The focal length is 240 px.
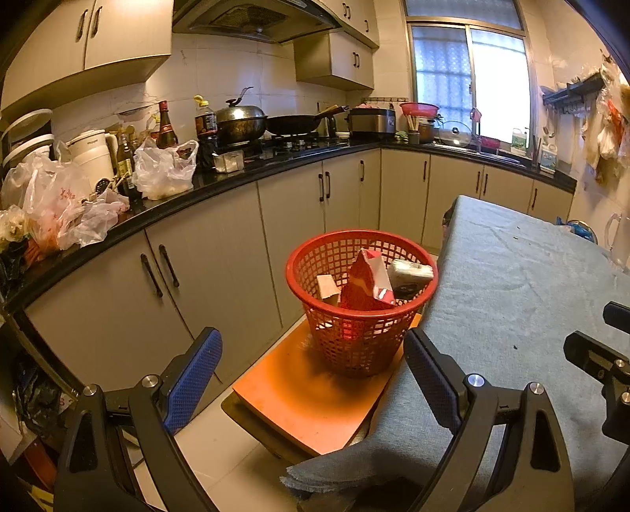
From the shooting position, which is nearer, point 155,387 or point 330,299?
point 155,387

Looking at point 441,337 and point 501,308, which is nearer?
point 441,337

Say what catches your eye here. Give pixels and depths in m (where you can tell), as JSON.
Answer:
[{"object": "wrapped packet", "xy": [409, 271], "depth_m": 0.272}, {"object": "orange stool", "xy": [310, 401], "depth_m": 0.329}, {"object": "black countertop", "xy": [238, 176], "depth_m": 0.657}, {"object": "red mesh basket", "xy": [335, 338]}]

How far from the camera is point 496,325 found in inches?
8.06

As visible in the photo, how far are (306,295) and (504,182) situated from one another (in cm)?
156.1

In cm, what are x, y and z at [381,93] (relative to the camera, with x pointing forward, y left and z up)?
(172.5, -61.1, 150.7)

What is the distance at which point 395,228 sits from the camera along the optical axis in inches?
69.24

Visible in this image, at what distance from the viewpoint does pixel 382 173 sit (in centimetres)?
159.8

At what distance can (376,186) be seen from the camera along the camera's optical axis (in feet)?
5.246

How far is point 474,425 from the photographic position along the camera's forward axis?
4.3 centimetres

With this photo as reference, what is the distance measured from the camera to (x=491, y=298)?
0.241m

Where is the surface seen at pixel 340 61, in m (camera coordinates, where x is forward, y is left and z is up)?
(1.228, -0.184, 1.378)

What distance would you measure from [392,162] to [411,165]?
0.137m

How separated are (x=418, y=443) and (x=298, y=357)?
0.302 meters

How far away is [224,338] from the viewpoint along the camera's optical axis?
795 millimetres

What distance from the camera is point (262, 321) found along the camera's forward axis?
37.60 inches

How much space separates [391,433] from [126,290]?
1.990ft

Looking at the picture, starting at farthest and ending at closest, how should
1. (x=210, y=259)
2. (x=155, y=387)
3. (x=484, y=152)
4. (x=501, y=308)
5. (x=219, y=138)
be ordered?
(x=484, y=152)
(x=219, y=138)
(x=210, y=259)
(x=501, y=308)
(x=155, y=387)
